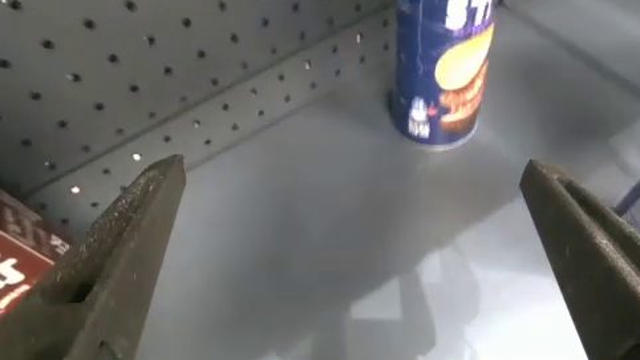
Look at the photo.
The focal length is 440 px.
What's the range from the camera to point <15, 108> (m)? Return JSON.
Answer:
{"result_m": 0.248}
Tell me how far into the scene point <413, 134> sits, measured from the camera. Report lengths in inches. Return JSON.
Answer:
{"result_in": 12.8}
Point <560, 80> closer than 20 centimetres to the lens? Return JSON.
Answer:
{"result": false}
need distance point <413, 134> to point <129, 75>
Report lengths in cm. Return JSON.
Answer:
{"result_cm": 19.4}
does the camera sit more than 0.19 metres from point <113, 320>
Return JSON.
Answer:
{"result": false}
